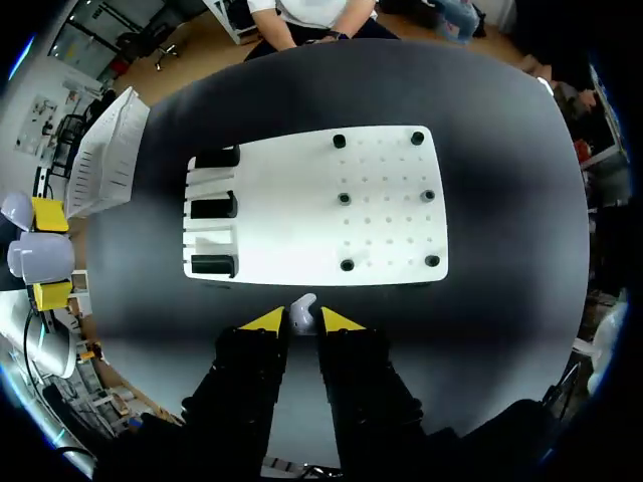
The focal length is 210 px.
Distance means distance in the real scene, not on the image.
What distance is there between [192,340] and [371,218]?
280 millimetres

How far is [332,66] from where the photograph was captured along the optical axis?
21.5 cm

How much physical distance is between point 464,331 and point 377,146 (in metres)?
0.220

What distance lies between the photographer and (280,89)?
0.229 metres

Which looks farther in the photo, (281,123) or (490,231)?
(281,123)

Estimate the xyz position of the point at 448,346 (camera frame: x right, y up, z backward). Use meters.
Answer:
(0.150, -0.122, -0.170)

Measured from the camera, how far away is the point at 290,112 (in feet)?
0.729

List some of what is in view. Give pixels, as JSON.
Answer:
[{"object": "small white earbud", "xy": [302, 308]}]

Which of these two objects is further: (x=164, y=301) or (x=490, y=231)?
(x=164, y=301)

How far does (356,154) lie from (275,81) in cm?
16.1

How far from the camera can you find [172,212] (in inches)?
10.05

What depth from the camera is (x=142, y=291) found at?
0.878ft

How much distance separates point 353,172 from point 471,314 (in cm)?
19.9

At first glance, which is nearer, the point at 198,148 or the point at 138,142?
the point at 198,148

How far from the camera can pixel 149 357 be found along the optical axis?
0.266 m

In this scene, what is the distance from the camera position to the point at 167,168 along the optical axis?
26.6 cm

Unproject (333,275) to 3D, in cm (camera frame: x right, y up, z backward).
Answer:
(2.2, -3.9, -19.6)

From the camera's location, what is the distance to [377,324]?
0.190 m
